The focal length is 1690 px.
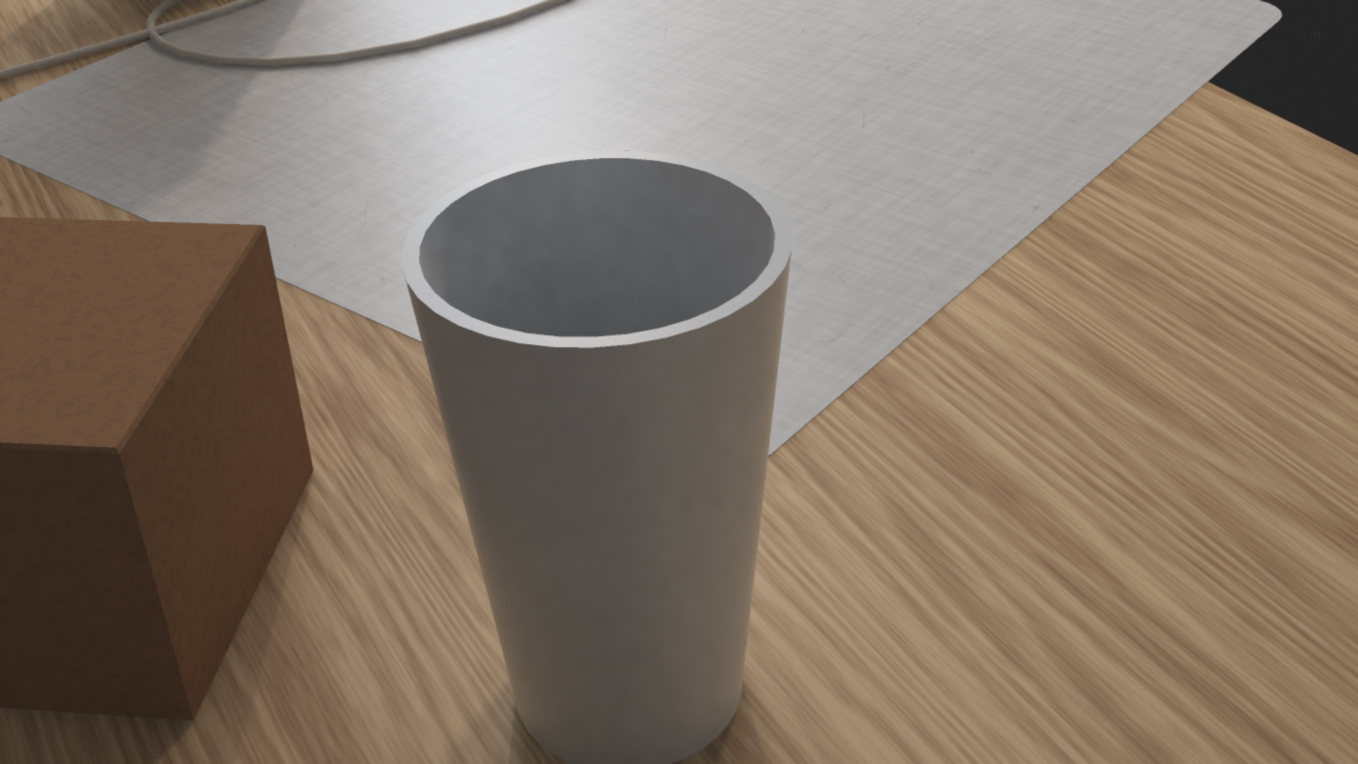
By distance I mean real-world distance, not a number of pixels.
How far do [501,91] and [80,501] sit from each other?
0.31m

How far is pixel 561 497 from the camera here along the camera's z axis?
0.29 metres

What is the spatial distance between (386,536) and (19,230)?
0.11 metres

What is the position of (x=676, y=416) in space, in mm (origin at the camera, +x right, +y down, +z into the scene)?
(0, 6, 282)

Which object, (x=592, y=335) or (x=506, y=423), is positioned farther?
(x=592, y=335)

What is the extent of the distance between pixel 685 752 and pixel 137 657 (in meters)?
0.11

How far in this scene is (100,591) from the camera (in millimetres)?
335

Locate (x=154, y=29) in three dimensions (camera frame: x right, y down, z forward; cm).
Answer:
(-20.2, -13.6, 65.4)

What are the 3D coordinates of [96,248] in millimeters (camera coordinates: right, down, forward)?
(-129, -30, 376)

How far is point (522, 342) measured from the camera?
27.0cm

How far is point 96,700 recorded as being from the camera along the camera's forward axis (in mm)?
353

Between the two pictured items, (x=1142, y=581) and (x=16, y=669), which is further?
(x=1142, y=581)

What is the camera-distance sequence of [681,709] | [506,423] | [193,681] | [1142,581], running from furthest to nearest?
[1142,581] → [193,681] → [681,709] → [506,423]

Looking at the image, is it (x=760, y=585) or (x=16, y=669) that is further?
(x=760, y=585)

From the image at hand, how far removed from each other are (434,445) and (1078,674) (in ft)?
0.56

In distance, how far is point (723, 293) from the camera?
1.065 feet

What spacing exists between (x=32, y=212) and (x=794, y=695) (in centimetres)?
32.0

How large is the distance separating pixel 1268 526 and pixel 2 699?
0.28 meters

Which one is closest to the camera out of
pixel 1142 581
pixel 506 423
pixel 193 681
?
pixel 506 423

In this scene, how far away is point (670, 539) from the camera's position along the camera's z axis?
0.30 meters

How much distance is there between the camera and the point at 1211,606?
37.3 cm

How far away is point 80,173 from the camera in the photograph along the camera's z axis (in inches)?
22.13

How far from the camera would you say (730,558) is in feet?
1.03
